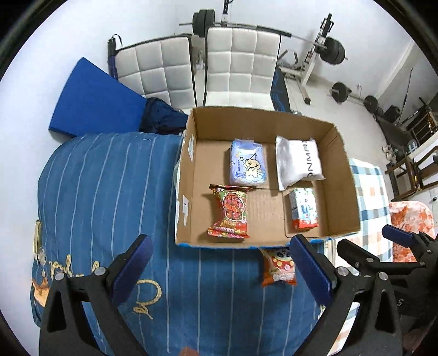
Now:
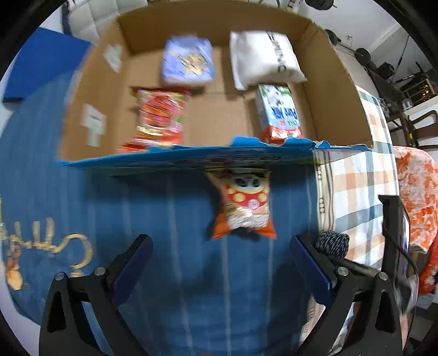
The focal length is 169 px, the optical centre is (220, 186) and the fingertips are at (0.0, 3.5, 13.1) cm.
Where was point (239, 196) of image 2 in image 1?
[279, 263]
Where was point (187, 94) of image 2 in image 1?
[247, 191]
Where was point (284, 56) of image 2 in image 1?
[312, 165]
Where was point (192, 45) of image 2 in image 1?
[250, 150]
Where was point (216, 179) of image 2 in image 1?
[266, 252]
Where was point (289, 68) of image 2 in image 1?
[315, 174]
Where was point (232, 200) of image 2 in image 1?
[275, 265]
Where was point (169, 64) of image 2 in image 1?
[235, 166]
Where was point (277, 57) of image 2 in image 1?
[307, 167]
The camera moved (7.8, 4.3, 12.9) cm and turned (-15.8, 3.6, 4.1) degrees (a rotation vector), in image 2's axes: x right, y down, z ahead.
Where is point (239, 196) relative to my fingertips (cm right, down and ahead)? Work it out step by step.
Match in image 1: (279, 263)
Lens distortion: too large to triangulate
Depth ≈ 18.3 cm
Right of the camera = (x - centre x) × depth / focal length = (239 - 220) × 18.3 / 169 = 2.1 cm
Down from the camera = (y - centre y) × depth / focal length = (196 - 186) × 18.3 / 169 = 1.1 cm
From the fingertips = (right, down, depth) - fingertips = (2.1, 1.1, 18.3) - (0.0, 3.5, 13.1) = (2.1, -2.4, 5.2) cm
Between the fingers? no
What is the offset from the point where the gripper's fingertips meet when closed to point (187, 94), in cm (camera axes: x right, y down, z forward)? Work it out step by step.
Match in image 1: (247, 191)
Lens distortion: too large to triangulate
Depth ≈ 21.0 cm
Right of the camera ≈ -4.7 cm
Down from the camera ≈ -13.1 cm
From the fingertips = (right, down, depth) - fingertips = (-4.7, -13.1, 21.0) - (0.0, 3.5, 13.1) = (-4.7, -16.6, 7.9) cm
Between the fingers? no
